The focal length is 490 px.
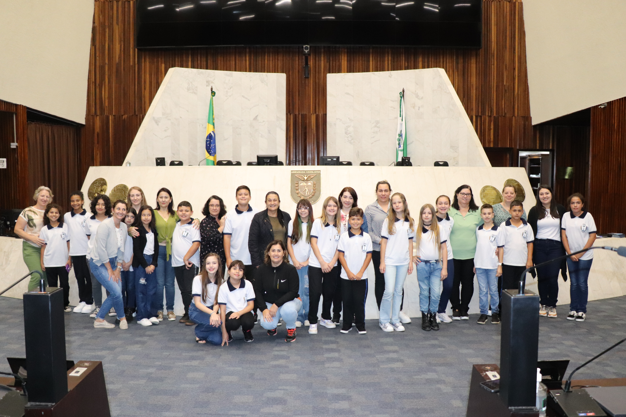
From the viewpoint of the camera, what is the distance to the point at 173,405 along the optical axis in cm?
311

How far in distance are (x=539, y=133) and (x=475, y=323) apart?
8251mm

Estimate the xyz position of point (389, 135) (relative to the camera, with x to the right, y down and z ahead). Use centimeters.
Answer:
(167, -159, 1073)

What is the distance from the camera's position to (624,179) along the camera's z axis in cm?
825

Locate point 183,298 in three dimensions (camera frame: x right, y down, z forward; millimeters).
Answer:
(-1339, 937, 5105)

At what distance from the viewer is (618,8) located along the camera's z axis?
26.3ft

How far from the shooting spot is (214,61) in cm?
1179

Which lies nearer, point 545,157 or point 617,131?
point 617,131

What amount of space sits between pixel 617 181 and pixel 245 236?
6876 mm

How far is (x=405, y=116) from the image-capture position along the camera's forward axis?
34.0 ft

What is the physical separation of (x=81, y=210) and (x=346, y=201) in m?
2.99

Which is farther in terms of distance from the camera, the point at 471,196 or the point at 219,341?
the point at 471,196

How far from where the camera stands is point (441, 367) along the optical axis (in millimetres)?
3811

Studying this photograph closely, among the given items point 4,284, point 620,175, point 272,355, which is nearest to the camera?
point 272,355

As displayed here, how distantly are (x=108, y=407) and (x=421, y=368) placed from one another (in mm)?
2265

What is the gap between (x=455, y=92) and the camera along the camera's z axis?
9.84m

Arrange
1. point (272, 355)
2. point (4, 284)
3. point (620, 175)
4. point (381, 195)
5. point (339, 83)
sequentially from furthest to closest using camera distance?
1. point (339, 83)
2. point (620, 175)
3. point (4, 284)
4. point (381, 195)
5. point (272, 355)

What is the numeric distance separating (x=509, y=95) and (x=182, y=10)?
796 centimetres

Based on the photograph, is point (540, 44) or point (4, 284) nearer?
point (4, 284)

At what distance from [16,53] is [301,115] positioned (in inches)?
232

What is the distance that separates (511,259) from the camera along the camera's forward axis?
504 cm

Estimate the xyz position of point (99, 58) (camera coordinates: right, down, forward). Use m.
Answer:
(-5.10, -3.58, 11.76)

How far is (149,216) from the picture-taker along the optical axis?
5055 millimetres
